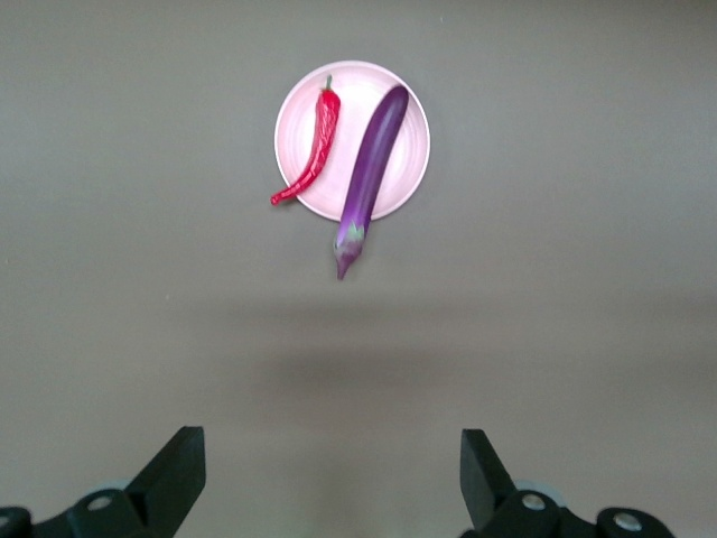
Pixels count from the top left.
How far to go forward till I'm level with the eggplant seen at (x=384, y=123)? (Unit: centimetres) A rough figure will do. Say it as you would aloud.
thirty-nine centimetres

Up-down offset from the TCP line to the eggplant seen at (x=384, y=123), per the wrist camera? (Unit: centimetres) A rough figure will do. Say it as you would aloud.
twenty-one centimetres up

